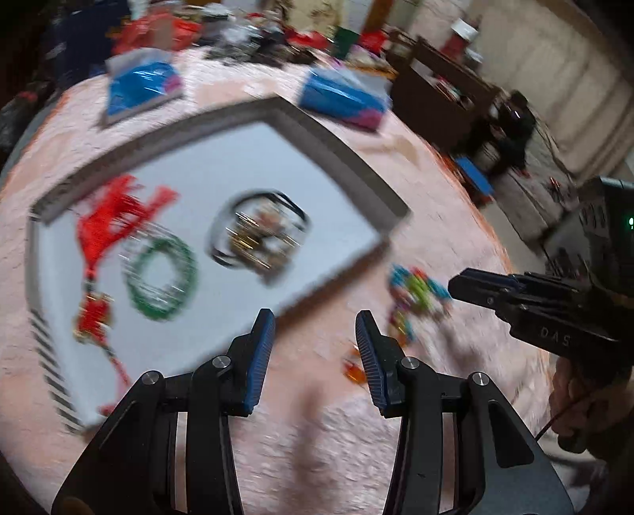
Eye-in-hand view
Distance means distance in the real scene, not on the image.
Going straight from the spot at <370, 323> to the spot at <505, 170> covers 247 centimetres.
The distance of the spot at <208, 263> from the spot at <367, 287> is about 13 centimetres.
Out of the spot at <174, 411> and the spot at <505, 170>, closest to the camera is the spot at <174, 411>.
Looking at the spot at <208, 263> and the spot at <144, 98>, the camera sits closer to the spot at <208, 263>.
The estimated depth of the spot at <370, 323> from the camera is 11 centimetres.
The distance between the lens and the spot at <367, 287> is 20 centimetres.
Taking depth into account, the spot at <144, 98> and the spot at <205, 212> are 26 centimetres apart.
